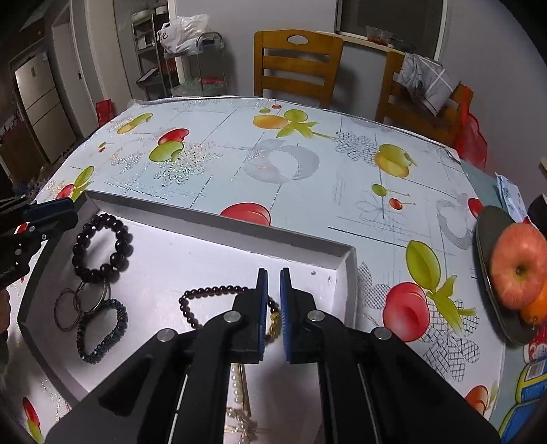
Operator: Figure out whether the point at (199,154) or the point at (446,298) is nearer the camera.
A. the point at (199,154) B. the point at (446,298)
Robot: B. the point at (446,298)
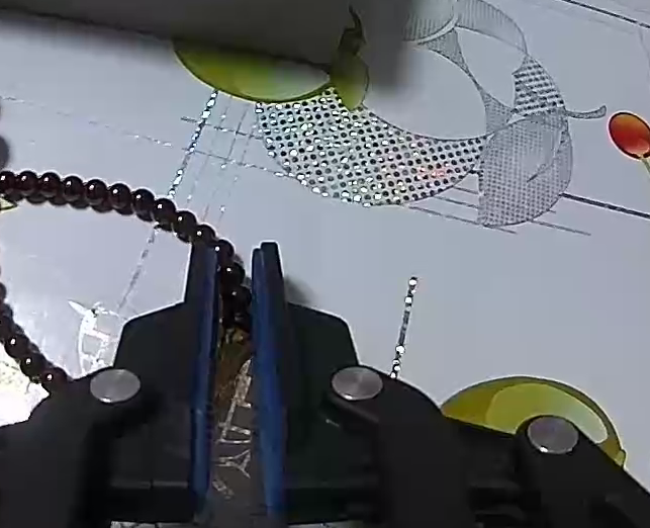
Operator: Figure out whether the point at (35,445) or the point at (448,95) is nearer the camera.
A. the point at (448,95) B. the point at (35,445)
Robot: B. the point at (35,445)
